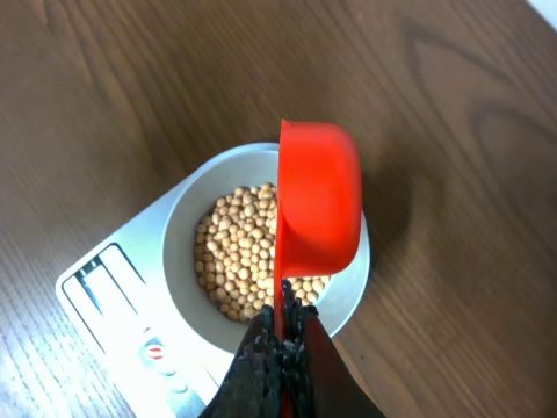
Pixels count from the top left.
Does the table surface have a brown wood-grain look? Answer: Yes, the table surface has a brown wood-grain look.
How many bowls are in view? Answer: There is one bowl in view.
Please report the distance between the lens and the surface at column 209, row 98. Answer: Somewhere near 31.7 cm.
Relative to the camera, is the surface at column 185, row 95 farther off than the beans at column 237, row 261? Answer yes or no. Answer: yes
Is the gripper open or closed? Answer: The gripper is closed on the red object.
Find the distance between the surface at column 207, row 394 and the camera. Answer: Its depth is about 26.4 cm.
